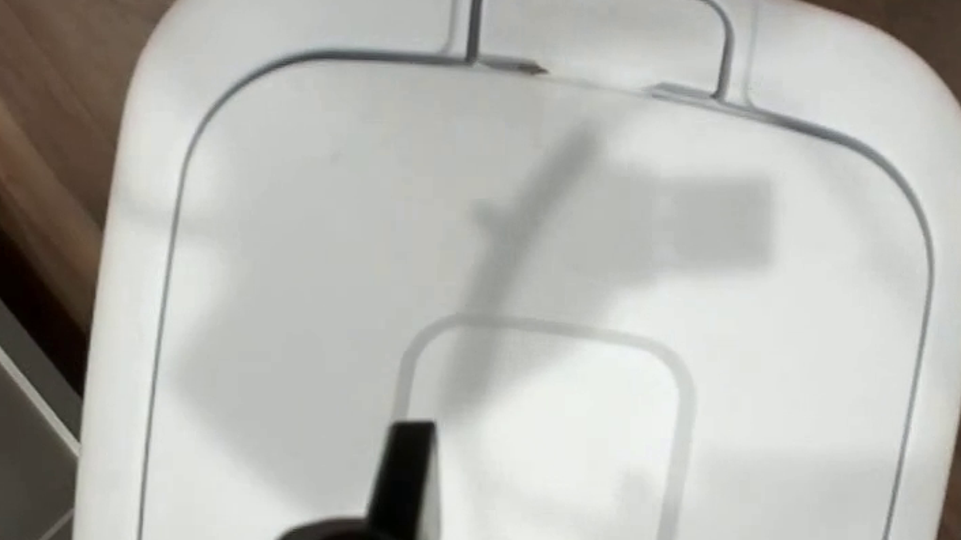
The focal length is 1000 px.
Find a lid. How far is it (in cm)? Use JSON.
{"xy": [572, 268], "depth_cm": 33.9}
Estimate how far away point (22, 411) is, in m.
0.708
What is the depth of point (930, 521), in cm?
37.4
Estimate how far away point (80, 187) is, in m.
0.878
